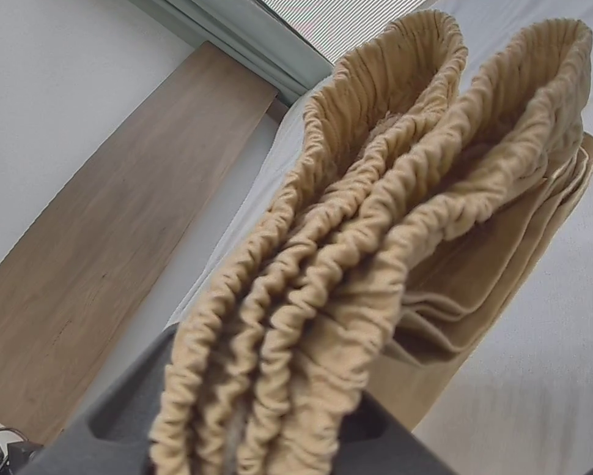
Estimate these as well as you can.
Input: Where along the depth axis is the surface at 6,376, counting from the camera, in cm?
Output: Approximately 61.4 cm.
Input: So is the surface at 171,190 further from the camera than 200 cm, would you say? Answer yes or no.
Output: No.
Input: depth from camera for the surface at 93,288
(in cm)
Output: Approximately 78.3 cm.
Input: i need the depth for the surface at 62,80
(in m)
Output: Approximately 0.811 m.
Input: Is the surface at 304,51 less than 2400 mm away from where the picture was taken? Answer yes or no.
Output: Yes.
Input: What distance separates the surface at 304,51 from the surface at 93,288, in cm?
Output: Approximately 109.3 cm.
